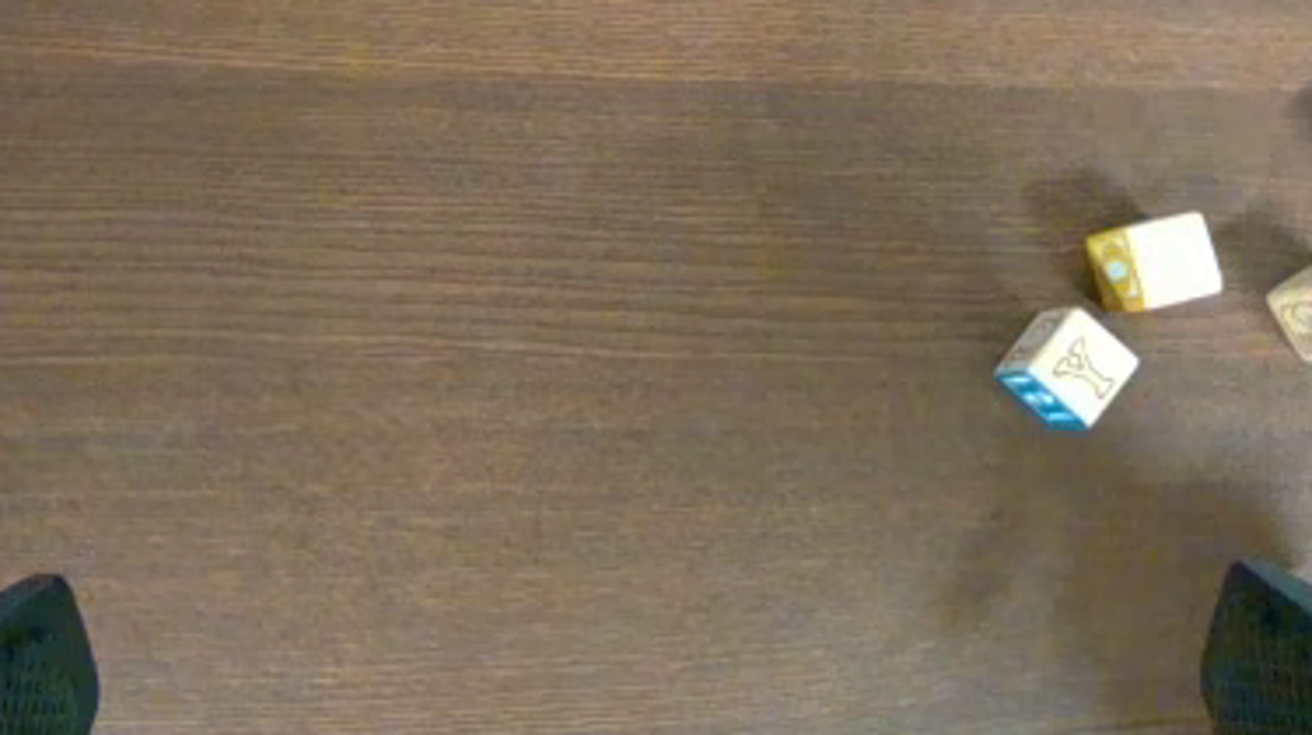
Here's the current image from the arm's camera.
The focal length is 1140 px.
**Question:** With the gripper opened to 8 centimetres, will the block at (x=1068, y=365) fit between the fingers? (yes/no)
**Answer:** yes

